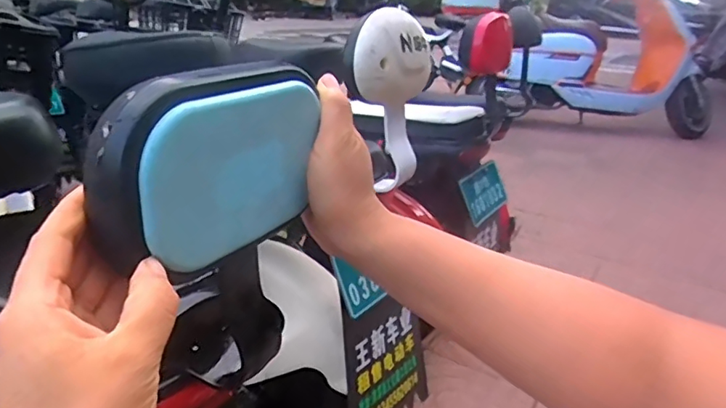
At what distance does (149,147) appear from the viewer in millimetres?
258

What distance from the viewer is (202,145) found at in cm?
28.1

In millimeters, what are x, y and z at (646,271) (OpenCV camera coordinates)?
(1133, 268, 2189)

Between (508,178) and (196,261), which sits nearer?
(196,261)

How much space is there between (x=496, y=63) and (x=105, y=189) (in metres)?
0.820

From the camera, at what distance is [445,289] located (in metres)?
0.366

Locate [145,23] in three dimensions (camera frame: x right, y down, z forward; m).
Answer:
(-0.720, -0.597, 1.813)

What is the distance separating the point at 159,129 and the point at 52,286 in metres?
0.084

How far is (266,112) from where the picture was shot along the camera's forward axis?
316 millimetres

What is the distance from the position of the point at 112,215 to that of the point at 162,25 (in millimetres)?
1744

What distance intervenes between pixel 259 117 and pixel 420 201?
899mm

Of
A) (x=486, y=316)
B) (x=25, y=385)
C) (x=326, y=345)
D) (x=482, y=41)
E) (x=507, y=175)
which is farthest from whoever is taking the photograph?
(x=507, y=175)

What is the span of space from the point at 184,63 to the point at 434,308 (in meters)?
0.629

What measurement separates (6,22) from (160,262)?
1.267 m

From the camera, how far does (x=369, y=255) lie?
370 mm

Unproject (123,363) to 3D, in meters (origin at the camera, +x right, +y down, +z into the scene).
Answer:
(-0.102, 0.068, 0.232)

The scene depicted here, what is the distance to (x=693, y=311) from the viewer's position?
208.4 centimetres

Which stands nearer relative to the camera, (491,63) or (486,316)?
(486,316)

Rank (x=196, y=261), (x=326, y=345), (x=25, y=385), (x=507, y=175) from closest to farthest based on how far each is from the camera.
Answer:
1. (x=25, y=385)
2. (x=196, y=261)
3. (x=326, y=345)
4. (x=507, y=175)

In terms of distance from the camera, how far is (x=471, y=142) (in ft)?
3.470

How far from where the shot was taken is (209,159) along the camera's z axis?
28.7 cm

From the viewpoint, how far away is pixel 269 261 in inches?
32.09

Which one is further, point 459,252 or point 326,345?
point 326,345
